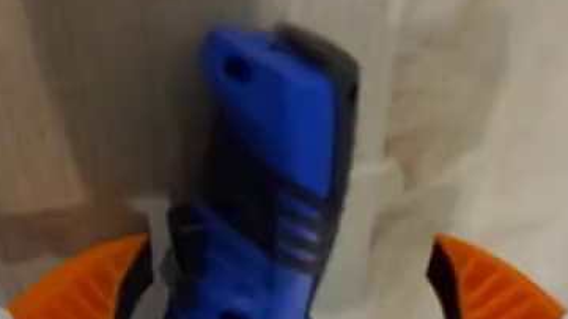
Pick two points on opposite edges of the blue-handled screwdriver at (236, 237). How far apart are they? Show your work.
Actual span ≈ 5.1 cm
Opposite edges: (169, 224), (329, 256)
Span in the image = sqrt((329 - 169)^2 + (256 - 224)^2) = 163 px
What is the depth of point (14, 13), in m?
0.149
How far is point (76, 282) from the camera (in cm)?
13.8
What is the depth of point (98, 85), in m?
0.167
